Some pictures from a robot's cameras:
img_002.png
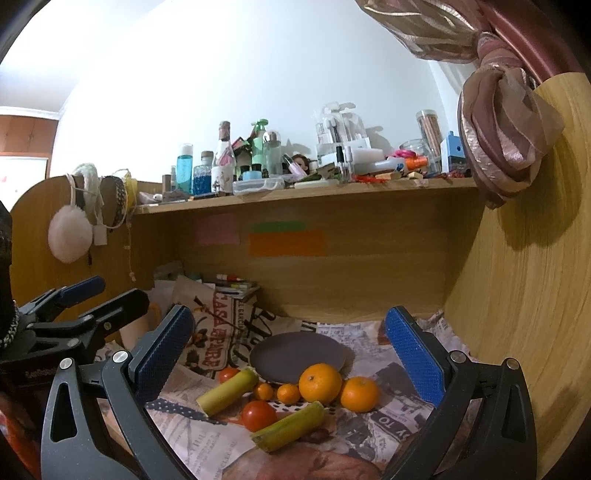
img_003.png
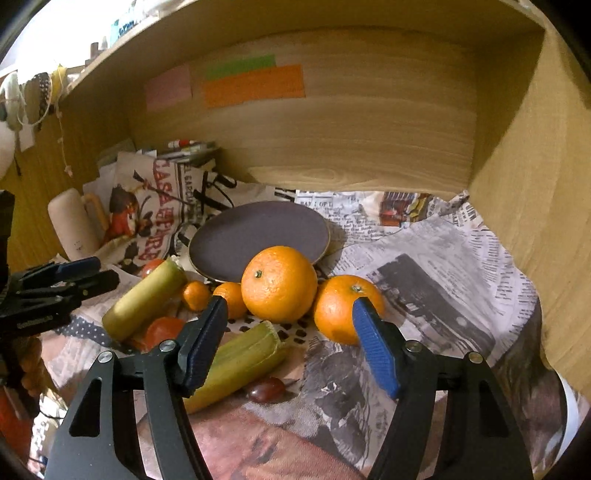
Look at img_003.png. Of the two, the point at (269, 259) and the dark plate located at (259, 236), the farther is the dark plate located at (259, 236).
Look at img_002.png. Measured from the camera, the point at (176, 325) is 8.5 cm away.
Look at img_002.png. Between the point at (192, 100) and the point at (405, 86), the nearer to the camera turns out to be the point at (405, 86).
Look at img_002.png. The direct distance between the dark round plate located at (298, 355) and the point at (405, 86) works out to 73.7 cm.
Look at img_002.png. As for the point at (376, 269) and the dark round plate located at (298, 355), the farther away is the point at (376, 269).
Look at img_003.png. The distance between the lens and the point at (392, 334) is 7.9 cm.
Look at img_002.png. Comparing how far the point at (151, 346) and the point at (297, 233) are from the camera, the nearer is the point at (151, 346).
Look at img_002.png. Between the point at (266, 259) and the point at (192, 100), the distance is 61.9 cm.
